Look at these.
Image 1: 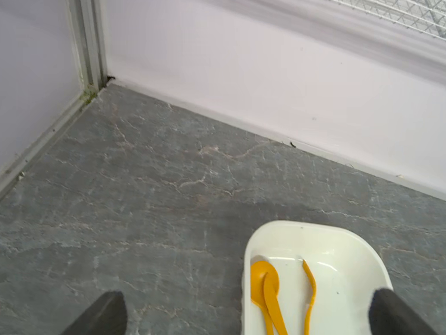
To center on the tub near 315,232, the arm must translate right.
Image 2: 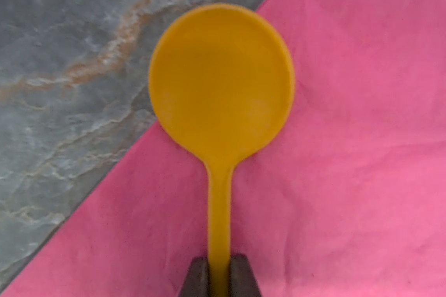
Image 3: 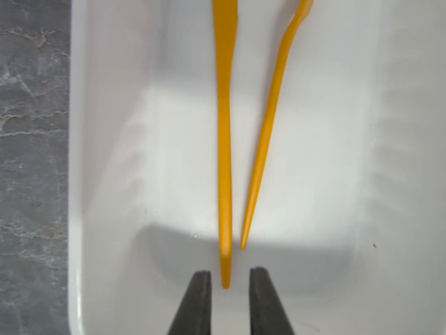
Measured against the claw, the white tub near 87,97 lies left.
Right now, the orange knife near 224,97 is 9.8 centimetres from the gripper tips.
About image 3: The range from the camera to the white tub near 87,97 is 10.6 centimetres.
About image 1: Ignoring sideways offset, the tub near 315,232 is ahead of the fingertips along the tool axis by 20.1 centimetres.
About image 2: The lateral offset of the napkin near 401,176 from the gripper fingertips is 6.7 centimetres to the right.
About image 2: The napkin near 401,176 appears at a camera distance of 9.2 centimetres.
